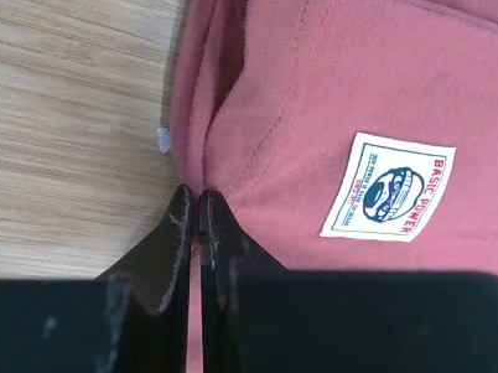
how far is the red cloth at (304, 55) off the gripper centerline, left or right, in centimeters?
right: 3.1 centimeters
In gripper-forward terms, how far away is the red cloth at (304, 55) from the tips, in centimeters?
approx. 2.9 centimeters
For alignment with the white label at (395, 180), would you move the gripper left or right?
right
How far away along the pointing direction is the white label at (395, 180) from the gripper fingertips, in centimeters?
approx. 1.4 centimeters
